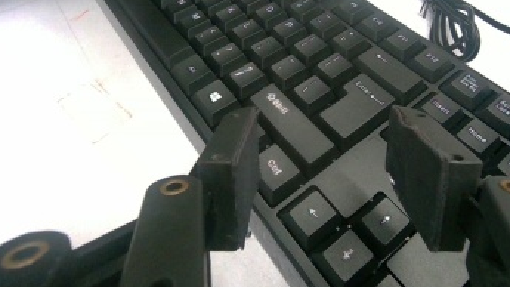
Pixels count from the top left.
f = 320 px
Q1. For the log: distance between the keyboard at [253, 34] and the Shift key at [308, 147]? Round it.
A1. 3 inches

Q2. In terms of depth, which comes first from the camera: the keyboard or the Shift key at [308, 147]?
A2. the Shift key

